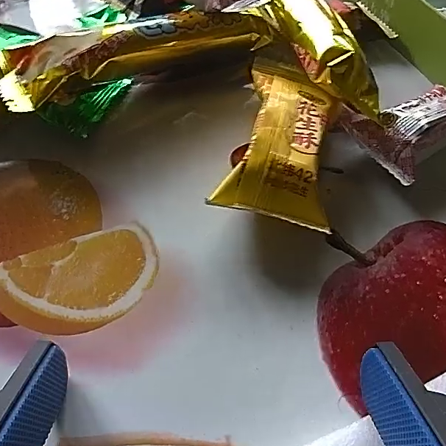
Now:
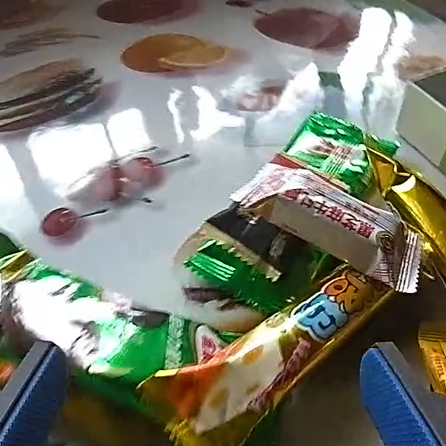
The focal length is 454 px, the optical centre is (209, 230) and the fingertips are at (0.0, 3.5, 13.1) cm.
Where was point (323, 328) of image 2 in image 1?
[148, 29]
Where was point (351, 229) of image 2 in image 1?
out of view
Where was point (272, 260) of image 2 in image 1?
[135, 8]
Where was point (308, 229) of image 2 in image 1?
out of view
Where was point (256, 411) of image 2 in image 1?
[69, 67]
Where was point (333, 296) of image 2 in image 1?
[170, 18]
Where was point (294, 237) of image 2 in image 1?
out of view
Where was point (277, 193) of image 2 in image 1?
out of view
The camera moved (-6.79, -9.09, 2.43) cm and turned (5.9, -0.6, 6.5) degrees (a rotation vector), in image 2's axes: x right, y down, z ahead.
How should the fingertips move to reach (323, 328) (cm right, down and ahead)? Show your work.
In image 1: (148, 29)
Lens distortion: too large to triangulate
Depth by eye: about 14.6 cm
Right of the camera: about 3.8 cm
Down from the camera: about 3.3 cm
From the fingertips = (right, down, depth) - fingertips = (3.8, 3.3, 14.6) - (0.0, 3.5, 13.1) = (3.8, -0.2, 1.5) cm
If I closed now, would that point be between the fingertips? maybe
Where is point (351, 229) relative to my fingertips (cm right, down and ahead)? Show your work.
In image 1: out of view, so can't triangulate
Depth by eye: about 15.6 cm
Right of the camera = (x - centre x) * depth / focal length = (351 - 209) * 15.6 / 454 = 4.9 cm
Down from the camera = (y - centre y) * depth / focal length = (229 - 230) * 15.6 / 454 = 0.0 cm
From the fingertips = (right, down, depth) - fingertips = (4.9, 0.0, 15.6) - (0.0, 3.5, 13.1) = (4.9, -3.5, 2.5) cm
If I closed now, would that point be between the fingertips? no
